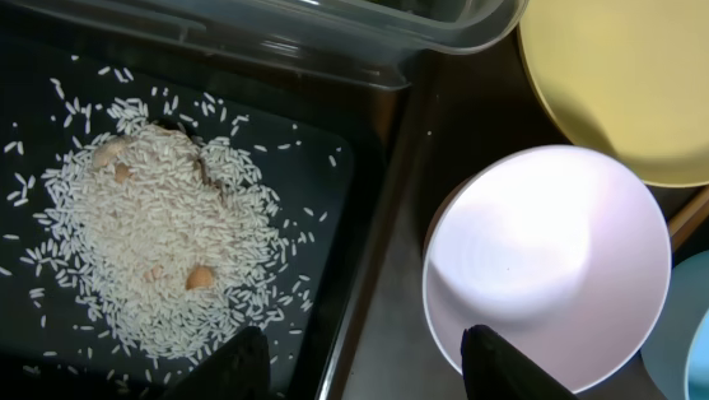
Please report the distance between the lens and pixel (569, 315).
Options: 22.5cm | 39.2cm
Answer:
22.5cm
Depth estimate for pixel (406, 273), please.
Options: 51.9cm | 22.7cm | 34.4cm
Answer:
22.7cm
Depth estimate for pixel (567, 27), please.
Options: 40.7cm | 21.5cm
Answer:
21.5cm
How far apart are pixel (567, 27) and pixel (278, 185) in real space, point to point?
Options: 9.5cm | 17.3cm
Answer:
17.3cm
What's the depth to pixel (327, 227)?
Options: 22.0cm | 4.7cm | 10.1cm
Answer:
22.0cm
Say the depth of pixel (544, 56).
Options: 21.5cm | 14.9cm
Answer:
21.5cm
